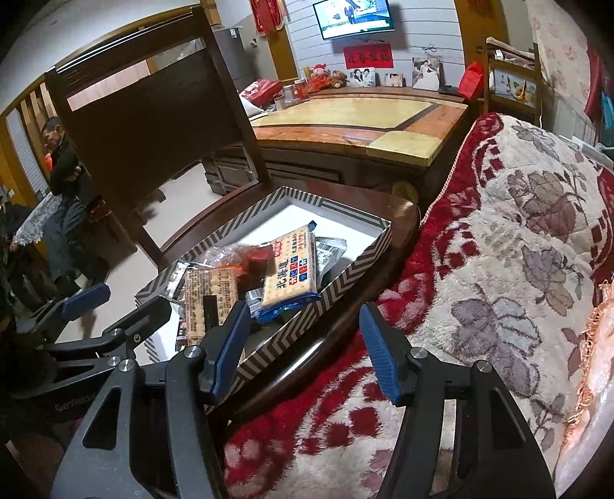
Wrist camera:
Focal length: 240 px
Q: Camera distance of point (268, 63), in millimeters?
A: 2157 millimeters, roughly.
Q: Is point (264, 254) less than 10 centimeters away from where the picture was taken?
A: No.
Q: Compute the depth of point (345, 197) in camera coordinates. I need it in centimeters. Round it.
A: It's roughly 41 centimeters from the lens.
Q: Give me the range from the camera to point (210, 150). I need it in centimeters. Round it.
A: The depth is 45 centimeters.
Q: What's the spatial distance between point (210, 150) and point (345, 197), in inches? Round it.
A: 12 inches or so.
